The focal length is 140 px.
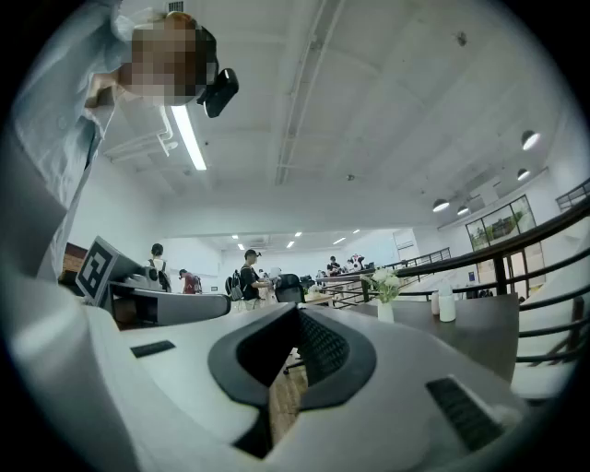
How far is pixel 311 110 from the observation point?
1.952m

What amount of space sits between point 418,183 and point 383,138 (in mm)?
2881

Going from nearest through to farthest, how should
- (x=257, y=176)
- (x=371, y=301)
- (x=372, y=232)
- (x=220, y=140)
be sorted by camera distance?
1. (x=371, y=301)
2. (x=220, y=140)
3. (x=257, y=176)
4. (x=372, y=232)

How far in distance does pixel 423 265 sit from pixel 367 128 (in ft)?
9.507

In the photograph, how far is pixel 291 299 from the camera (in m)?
1.647

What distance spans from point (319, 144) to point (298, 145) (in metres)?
0.468

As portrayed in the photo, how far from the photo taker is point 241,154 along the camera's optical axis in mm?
2580

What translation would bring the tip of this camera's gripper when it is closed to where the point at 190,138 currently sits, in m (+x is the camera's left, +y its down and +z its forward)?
(1.411, -1.339, 1.286)

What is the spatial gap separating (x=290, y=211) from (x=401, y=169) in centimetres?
366.6

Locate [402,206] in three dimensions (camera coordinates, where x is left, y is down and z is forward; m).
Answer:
(-3.972, -0.995, 4.371)

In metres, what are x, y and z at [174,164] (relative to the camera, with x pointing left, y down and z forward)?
(2.610, -1.499, 2.259)

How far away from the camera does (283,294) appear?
1564mm

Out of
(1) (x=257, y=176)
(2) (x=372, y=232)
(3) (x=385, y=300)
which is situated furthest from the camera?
(2) (x=372, y=232)

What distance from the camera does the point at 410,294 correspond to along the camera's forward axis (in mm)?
1019

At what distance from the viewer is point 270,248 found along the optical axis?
5.833 m

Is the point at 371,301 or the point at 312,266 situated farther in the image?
the point at 312,266

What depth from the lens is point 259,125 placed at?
2.051 m

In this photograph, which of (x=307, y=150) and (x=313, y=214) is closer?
(x=307, y=150)

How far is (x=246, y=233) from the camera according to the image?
3.108 metres

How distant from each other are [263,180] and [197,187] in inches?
68.47

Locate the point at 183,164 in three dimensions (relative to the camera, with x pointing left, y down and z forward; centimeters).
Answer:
(240.0, -149.3, 233.8)

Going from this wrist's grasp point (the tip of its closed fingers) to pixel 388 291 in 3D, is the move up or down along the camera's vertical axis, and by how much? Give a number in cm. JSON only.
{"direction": "down", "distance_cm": 22.1}

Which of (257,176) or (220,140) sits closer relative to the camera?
(220,140)

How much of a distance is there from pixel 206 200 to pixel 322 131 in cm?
308.1

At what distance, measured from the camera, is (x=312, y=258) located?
590.9 cm

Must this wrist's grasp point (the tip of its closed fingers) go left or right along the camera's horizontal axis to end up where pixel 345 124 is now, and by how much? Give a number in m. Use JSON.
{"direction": "right", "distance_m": 1.001}

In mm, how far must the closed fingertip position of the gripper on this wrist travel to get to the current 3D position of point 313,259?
6053
